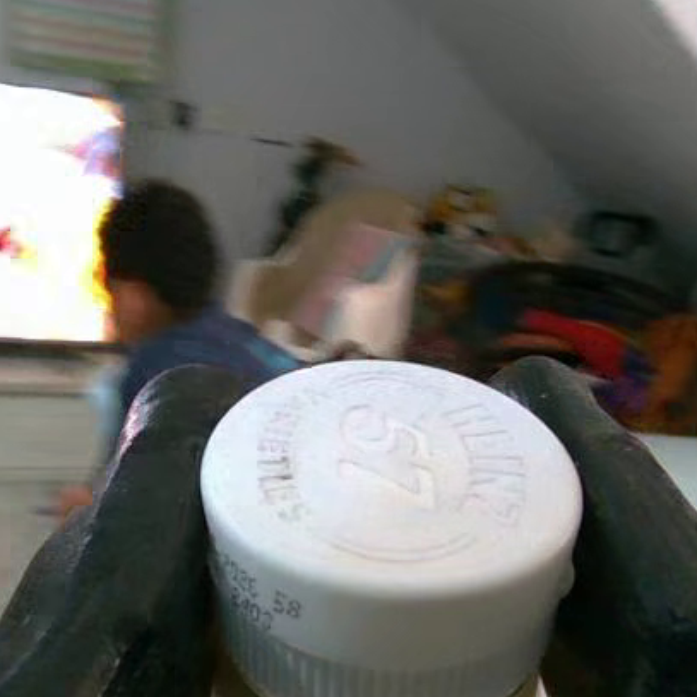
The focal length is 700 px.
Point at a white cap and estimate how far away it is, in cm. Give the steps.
Position in the image: (393, 509)
Edge pixels: (213, 548), (571, 548)
Size in pixels = 571 - 213 = 358 px
Physical size ≈ 3.1 cm
Distance from the camera = focal length × physical size / size in pixels = 700 × 3.1 / 358 = 6.1 cm
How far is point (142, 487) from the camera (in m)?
0.06
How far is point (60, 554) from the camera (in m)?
0.06
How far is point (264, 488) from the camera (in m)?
0.06
